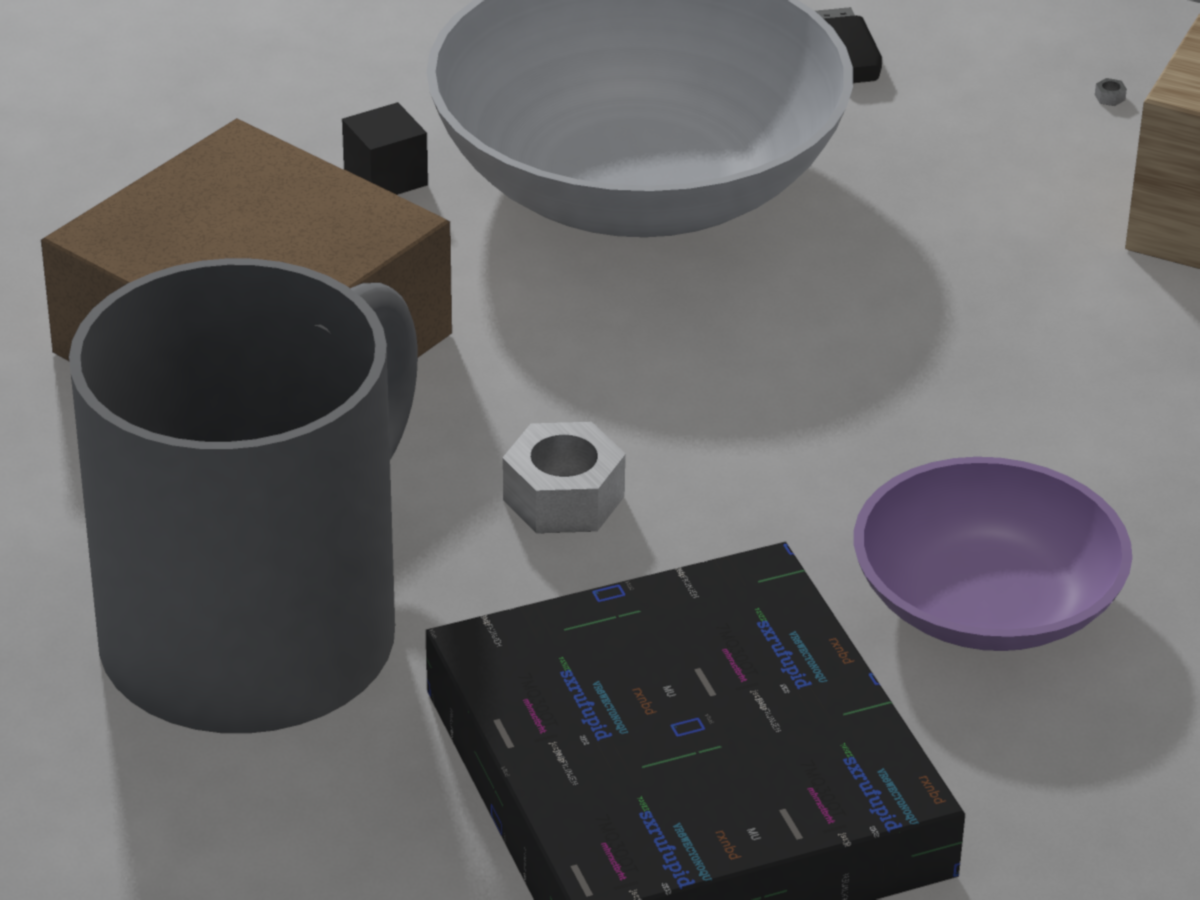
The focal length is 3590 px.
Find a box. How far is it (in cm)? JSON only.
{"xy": [692, 742], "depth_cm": 97.0}
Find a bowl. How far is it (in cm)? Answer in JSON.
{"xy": [640, 105], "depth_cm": 125.1}
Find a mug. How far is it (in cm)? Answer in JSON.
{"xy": [246, 529], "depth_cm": 96.1}
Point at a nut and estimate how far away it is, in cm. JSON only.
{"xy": [1110, 91], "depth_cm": 126.1}
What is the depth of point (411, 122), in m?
1.210
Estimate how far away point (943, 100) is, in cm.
126.4
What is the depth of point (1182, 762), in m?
1.003
